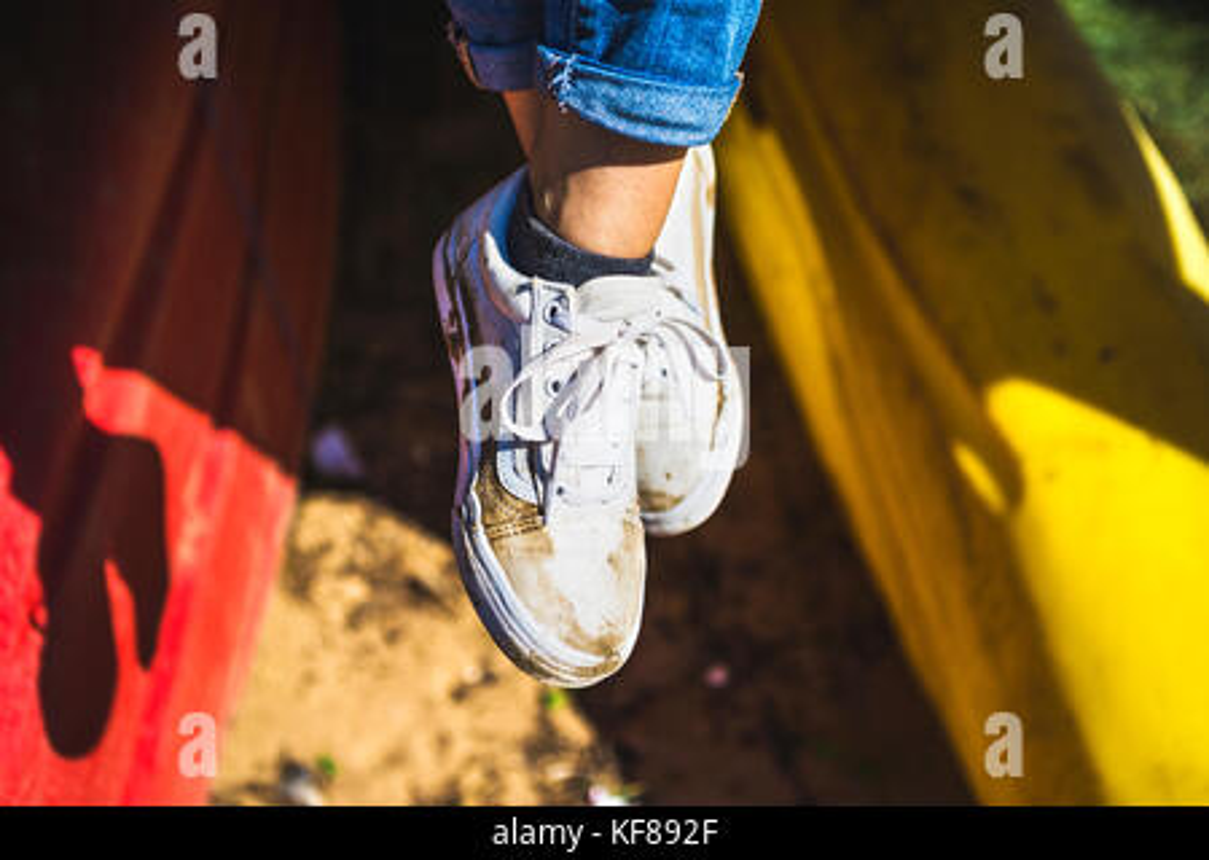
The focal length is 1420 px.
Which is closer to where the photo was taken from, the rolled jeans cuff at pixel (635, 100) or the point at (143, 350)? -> It's the rolled jeans cuff at pixel (635, 100).
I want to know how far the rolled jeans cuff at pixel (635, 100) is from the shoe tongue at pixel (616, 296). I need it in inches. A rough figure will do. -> It's about 4 inches.
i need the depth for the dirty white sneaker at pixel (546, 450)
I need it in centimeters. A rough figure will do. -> Close to 74 centimeters.
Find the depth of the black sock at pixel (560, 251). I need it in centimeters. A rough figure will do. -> It's about 71 centimeters away.
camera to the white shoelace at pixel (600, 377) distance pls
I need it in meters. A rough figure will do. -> It's about 0.73 meters away.
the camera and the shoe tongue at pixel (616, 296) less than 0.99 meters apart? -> Yep.
